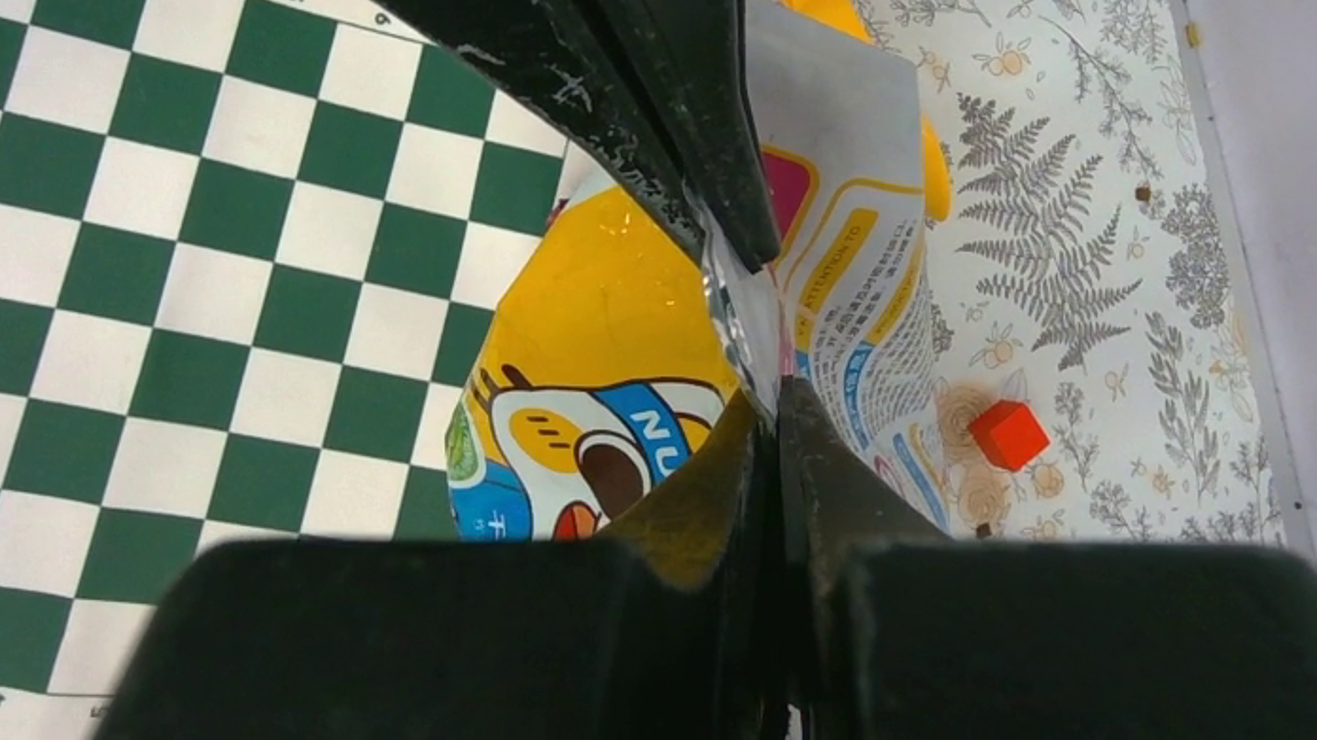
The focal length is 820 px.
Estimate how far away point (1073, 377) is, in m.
0.44
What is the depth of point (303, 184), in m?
0.35
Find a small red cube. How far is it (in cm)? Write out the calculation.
Pixel: (1011, 438)
Opposite edges: (990, 409), (1028, 460)
Span in pixels = √((1028 - 990)² + (460 - 409)²) = 64 px
Physical span ≈ 3.1 cm
Distance from the camera = focal length · physical span / span in pixels = 820 · 3.1 / 64 = 39.7 cm
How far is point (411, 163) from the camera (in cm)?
36.5
